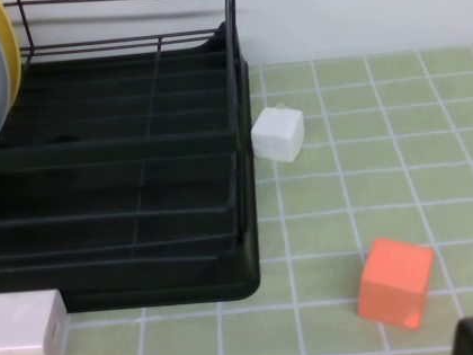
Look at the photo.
Operator: With x increasing rightward, is the step dx from the orange cube located at 396,283 to the image centre positive?
a. yes b. no
Robot: b
Operator: Pushing the small white cube located at 276,134 in a straight line until it touches the orange cube located at 396,283: which way does the small white cube located at 276,134 travel in the camera's view, right or left?
a. left b. right
Robot: b
Operator: If the picture were flipped upside down, would the orange cube located at 396,283 be above the small white cube located at 276,134?
a. yes b. no
Robot: a
